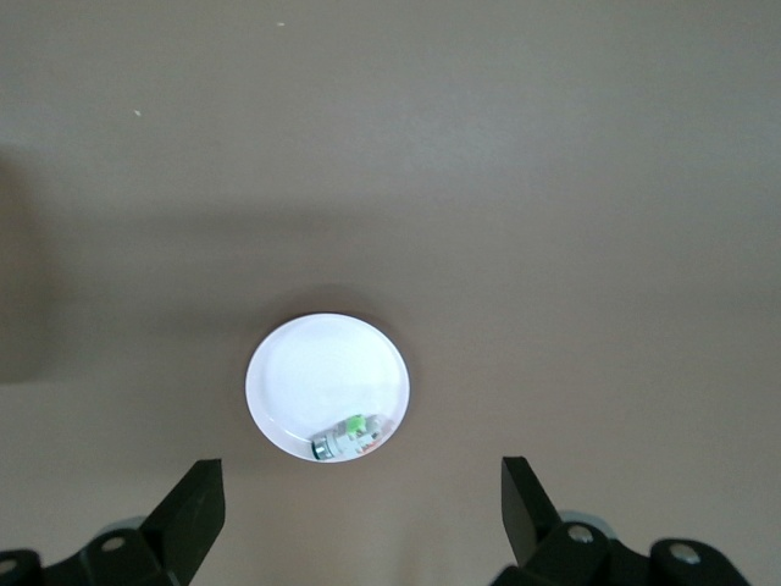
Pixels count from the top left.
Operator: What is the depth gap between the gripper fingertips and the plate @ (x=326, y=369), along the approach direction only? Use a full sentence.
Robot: The along-axis distance from the fingertips to the plate @ (x=326, y=369) works out to 14.8 inches.
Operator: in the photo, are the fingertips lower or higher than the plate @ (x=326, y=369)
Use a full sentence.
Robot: The fingertips are lower in the photo.
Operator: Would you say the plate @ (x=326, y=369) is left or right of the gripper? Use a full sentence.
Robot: Compared with the jaws, the plate @ (x=326, y=369) is off to the left.
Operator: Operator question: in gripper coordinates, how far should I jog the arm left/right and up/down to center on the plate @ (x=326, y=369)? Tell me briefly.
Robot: You'd move 2.5 inches left and 2.7 inches down.
